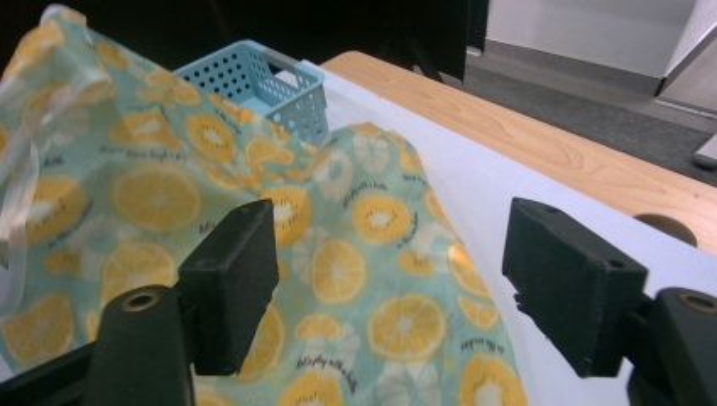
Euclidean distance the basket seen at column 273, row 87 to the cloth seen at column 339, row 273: 13.5 in
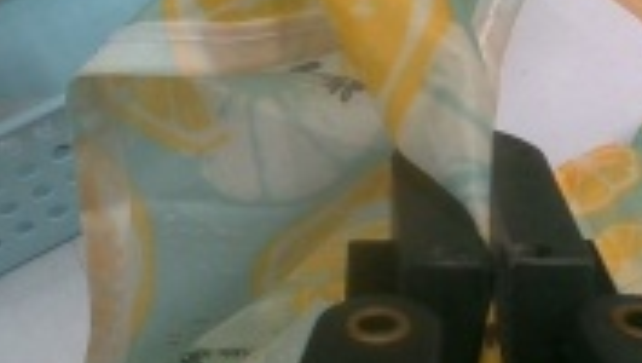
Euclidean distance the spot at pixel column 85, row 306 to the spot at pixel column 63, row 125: 3.2 in
